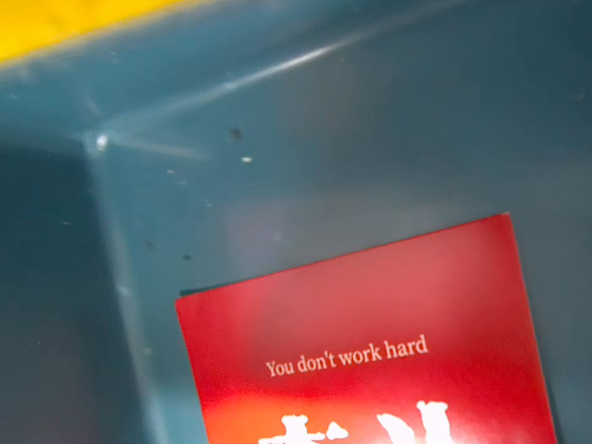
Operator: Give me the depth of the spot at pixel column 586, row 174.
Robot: 8.0 centimetres.
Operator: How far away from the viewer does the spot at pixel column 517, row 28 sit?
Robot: 8.7 centimetres.
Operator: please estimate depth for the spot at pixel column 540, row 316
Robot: 8.3 centimetres.
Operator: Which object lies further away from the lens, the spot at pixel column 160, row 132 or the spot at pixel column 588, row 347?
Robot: The spot at pixel column 160, row 132.
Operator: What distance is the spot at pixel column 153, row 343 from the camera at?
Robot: 13.1 centimetres.
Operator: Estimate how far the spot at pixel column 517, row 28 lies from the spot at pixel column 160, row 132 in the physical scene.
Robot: 9.6 centimetres.
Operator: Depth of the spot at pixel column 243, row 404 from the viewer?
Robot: 11.6 centimetres.
